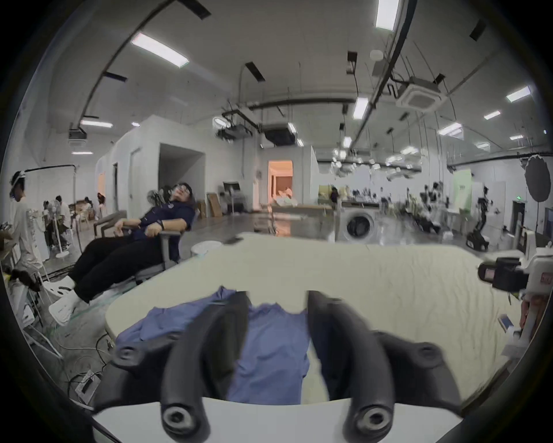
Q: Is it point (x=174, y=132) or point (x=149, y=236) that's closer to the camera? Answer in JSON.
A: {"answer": "point (x=149, y=236)"}
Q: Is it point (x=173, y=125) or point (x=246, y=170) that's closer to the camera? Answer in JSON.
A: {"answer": "point (x=173, y=125)"}
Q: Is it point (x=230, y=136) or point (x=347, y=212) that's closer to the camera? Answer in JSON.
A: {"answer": "point (x=347, y=212)"}
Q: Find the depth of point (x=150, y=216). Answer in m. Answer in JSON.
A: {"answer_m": 1.19}
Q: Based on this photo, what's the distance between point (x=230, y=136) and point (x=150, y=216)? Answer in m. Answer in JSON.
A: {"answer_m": 6.13}
